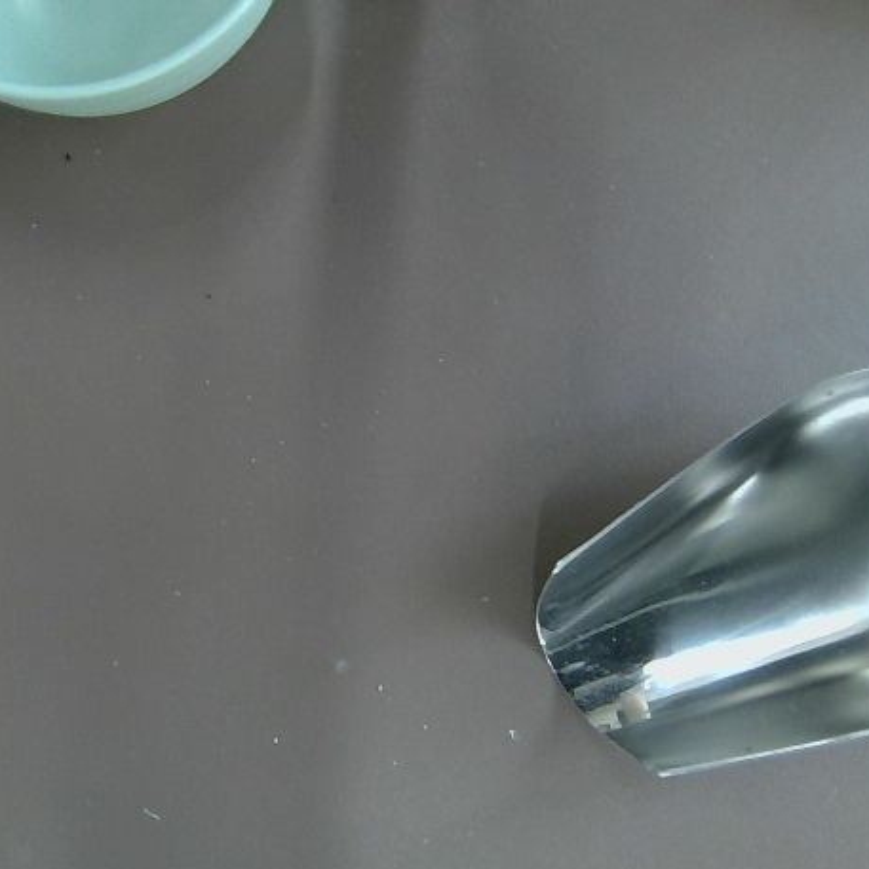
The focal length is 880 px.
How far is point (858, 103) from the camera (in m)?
0.277
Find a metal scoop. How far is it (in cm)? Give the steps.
Position in the image: (763, 609)
Edge pixels: (733, 438), (798, 747)
Apparent span = sqrt((798 - 733)^2 + (747 - 438)^2) = 316 px
Actual span ≈ 9.5 cm
Depth = focal length * actual span / apparent span = 880 * 9.5 / 316 = 26.5 cm
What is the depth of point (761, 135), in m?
0.278
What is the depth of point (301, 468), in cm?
28.4
